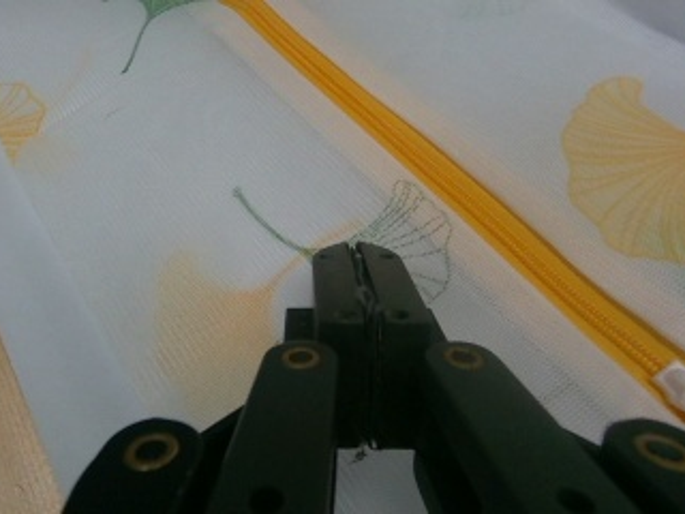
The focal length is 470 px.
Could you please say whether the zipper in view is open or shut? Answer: The part of the zipper that can be seen appears to be shut.
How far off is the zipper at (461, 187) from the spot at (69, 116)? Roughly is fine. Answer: distance from the spot at (69, 116) to the zipper at (461, 187) is roughly 13 cm
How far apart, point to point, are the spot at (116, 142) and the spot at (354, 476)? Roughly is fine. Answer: The distance from the spot at (116, 142) to the spot at (354, 476) is 12 cm.
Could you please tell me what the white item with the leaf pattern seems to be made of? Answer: It seems to be made of a thin, fine mesh fabric.
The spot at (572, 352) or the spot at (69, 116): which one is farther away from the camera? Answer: Comparing how far the spot at (572, 352) and the spot at (69, 116) are from the camera, the farther is the spot at (69, 116).
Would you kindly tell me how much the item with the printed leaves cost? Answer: I'm sorry, but I can't tell its price from the photo.
